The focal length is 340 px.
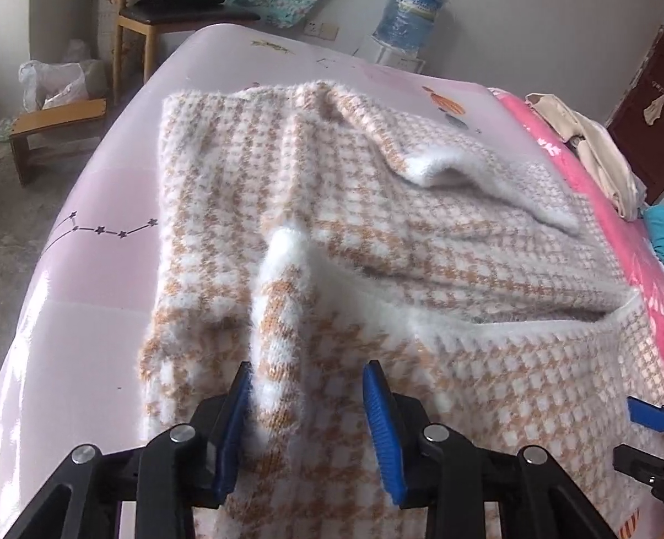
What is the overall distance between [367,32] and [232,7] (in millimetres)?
853

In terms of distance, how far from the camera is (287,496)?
8.8 cm

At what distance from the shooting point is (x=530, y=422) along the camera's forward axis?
0.13 meters

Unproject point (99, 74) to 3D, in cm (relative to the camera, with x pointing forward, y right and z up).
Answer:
(94.4, -90.3, 80.3)

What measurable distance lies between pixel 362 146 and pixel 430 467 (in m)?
0.19

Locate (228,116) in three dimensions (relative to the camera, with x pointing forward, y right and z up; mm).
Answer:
(198, -65, 101)

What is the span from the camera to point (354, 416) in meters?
0.12

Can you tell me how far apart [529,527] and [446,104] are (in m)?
0.57

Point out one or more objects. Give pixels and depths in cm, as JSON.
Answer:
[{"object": "pink bed", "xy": [101, 245], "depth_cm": 14.1}, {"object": "houndstooth sweater", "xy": [447, 278], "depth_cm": 16.8}]

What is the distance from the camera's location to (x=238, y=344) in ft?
0.39

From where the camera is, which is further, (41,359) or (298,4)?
(298,4)

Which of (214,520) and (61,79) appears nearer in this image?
(214,520)

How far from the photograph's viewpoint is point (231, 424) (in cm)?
7.9

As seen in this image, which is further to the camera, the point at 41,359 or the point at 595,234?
the point at 595,234

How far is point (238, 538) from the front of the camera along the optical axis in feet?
0.24

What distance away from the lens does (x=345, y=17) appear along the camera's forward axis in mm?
1378

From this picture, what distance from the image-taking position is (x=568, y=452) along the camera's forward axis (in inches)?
4.83

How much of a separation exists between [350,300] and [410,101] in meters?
0.40
